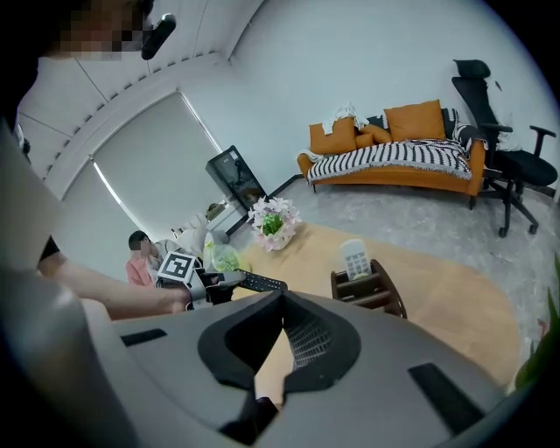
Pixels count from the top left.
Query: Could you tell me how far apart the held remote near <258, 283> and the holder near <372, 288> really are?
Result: 0.264 m
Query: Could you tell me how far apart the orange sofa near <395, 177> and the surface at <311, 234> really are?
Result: 0.890 m
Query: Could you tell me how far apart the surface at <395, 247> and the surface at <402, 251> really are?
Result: 0.022 m
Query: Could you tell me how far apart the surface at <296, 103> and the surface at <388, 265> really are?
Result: 2.156 m
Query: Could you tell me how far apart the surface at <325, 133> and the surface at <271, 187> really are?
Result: 1.355 m
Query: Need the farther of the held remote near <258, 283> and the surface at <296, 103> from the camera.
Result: the surface at <296, 103>
